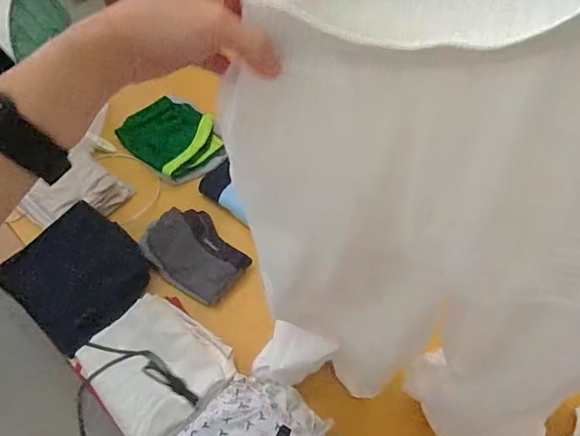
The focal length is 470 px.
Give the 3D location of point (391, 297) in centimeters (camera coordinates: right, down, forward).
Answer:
(11.4, 9.2, 54.9)

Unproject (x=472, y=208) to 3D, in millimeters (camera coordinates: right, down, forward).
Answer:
(131, -6, 356)

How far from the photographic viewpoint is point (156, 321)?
837mm

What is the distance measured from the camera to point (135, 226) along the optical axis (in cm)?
102.1

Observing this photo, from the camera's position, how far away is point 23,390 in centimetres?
108.7

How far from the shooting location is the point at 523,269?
37.2cm

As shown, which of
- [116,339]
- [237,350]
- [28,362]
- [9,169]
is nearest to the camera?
[9,169]

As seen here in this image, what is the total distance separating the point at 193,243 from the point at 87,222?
9.53 inches

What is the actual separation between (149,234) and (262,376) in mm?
402

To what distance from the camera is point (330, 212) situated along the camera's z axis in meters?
0.410

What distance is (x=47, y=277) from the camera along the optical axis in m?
0.949

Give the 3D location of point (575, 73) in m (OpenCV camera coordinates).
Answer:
(0.152, -0.078, 0.270)

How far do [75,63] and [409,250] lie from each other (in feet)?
0.969

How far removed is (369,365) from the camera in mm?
726

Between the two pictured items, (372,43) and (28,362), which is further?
(28,362)

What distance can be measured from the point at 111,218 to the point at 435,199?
82.9 cm

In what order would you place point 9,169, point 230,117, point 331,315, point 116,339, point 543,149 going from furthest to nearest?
point 116,339 > point 331,315 > point 230,117 > point 543,149 > point 9,169

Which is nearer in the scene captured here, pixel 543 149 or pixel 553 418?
pixel 543 149

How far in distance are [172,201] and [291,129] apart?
0.775 metres

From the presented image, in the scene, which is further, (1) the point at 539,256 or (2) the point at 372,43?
(1) the point at 539,256

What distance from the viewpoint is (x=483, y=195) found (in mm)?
345

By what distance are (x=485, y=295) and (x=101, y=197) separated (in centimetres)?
86.2

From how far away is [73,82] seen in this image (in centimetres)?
26.0
